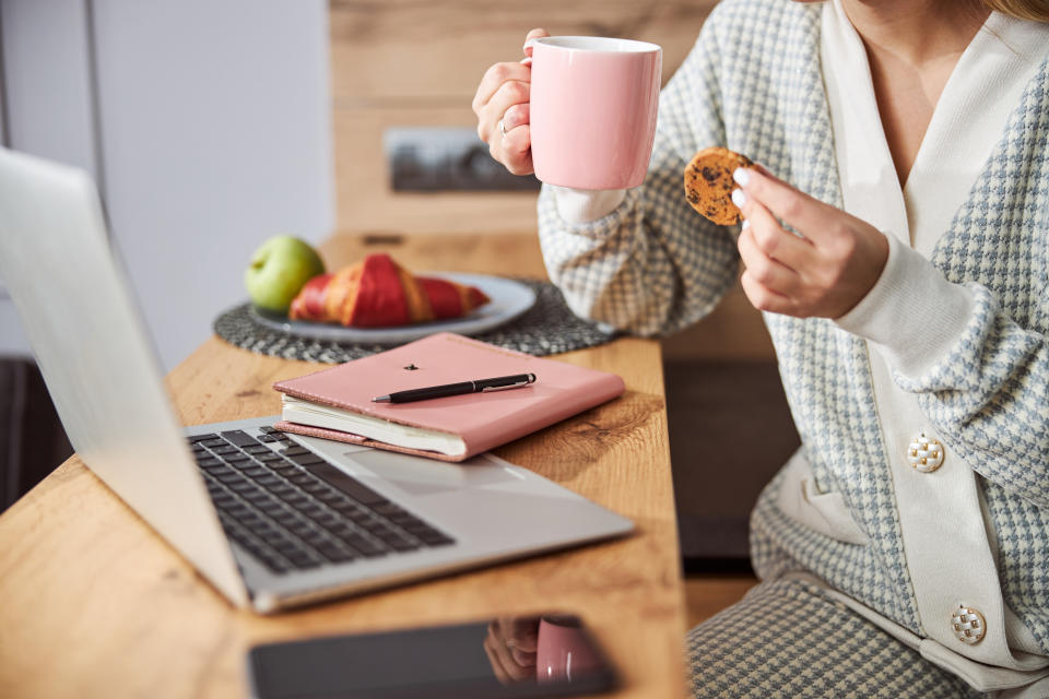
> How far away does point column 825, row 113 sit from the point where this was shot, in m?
1.202 meters
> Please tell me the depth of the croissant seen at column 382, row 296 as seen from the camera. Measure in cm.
126.5 centimeters
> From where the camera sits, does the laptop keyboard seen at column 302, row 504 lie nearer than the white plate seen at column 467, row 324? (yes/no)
yes
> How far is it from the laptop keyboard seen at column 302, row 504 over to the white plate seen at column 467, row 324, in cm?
36.7 centimeters
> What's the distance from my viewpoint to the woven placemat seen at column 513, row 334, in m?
1.276 meters
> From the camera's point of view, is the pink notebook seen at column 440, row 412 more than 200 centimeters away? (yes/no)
no
